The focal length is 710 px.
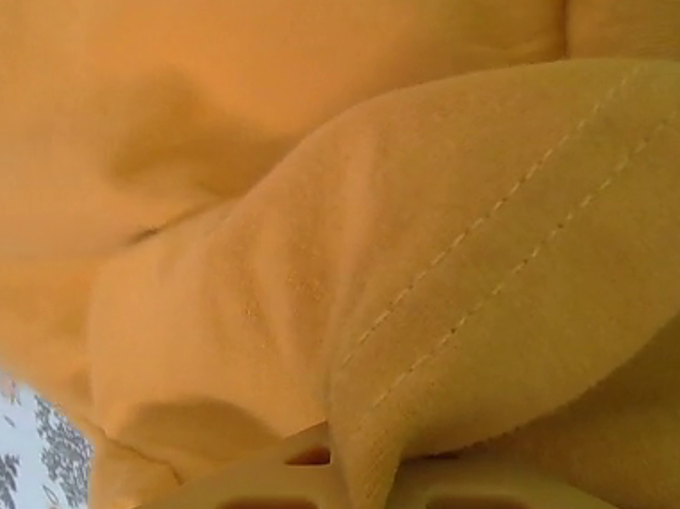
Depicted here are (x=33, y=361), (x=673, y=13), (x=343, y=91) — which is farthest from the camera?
(x=33, y=361)

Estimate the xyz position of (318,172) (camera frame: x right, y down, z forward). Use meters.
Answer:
(-0.003, -0.012, 0.098)

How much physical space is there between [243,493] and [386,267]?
2.9 centimetres

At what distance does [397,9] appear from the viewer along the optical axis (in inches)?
4.87

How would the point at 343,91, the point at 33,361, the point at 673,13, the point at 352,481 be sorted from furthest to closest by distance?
the point at 33,361 → the point at 343,91 → the point at 673,13 → the point at 352,481

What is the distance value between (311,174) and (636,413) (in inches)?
2.17

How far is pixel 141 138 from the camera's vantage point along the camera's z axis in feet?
0.528

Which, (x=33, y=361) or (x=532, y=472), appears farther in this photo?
(x=33, y=361)

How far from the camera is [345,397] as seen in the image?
76 millimetres

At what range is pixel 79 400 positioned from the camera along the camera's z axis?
203 mm

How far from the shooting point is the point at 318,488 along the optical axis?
0.075 meters

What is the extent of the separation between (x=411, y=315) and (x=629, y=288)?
0.080 ft

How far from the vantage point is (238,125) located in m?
0.152

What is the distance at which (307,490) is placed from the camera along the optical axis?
75mm

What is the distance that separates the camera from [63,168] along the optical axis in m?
0.173

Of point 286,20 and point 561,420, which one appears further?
point 286,20

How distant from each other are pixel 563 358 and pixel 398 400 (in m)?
0.019

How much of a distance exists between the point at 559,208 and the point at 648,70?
0.019 m

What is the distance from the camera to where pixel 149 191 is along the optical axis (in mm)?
161

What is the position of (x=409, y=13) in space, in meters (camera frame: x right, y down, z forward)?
(0.013, -0.043, 0.123)

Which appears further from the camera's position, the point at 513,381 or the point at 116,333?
the point at 116,333

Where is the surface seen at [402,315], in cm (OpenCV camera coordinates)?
(0.7, 0.7, 7.7)
